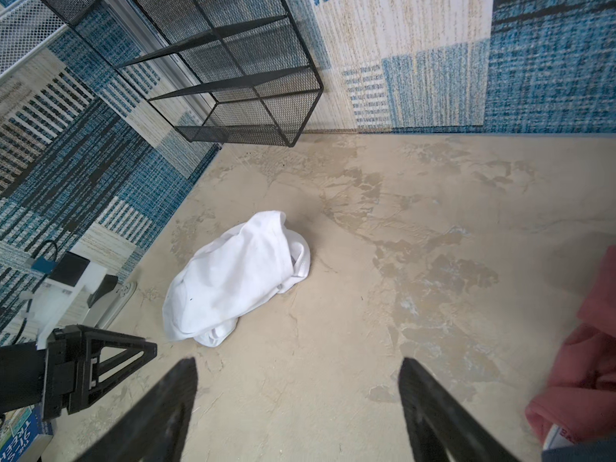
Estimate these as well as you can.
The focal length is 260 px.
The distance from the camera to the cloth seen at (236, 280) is 373 millimetres.
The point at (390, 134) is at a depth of 461 millimetres.
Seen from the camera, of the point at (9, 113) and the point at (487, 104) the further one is the point at (9, 113).
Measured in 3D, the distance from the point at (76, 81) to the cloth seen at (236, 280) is 517 millimetres.
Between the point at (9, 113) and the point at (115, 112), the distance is 166 millimetres.
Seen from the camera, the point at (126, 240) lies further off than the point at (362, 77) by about 219 millimetres.
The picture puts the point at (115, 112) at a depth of 557 millimetres.
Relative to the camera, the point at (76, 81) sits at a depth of 497 millimetres.
